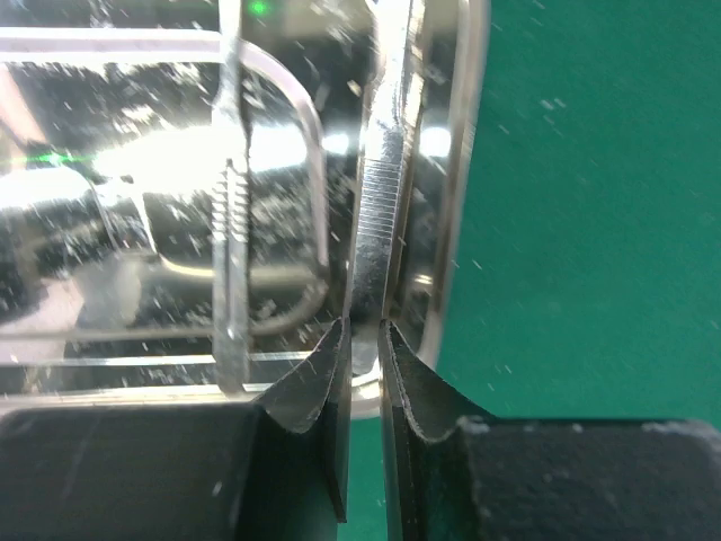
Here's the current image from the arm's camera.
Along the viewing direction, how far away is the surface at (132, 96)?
It's 4.2 in away.
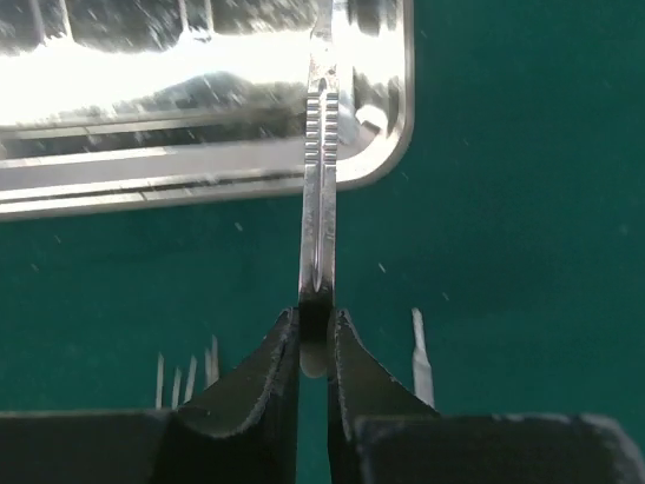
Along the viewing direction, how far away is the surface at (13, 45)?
It's 7.9 in away.
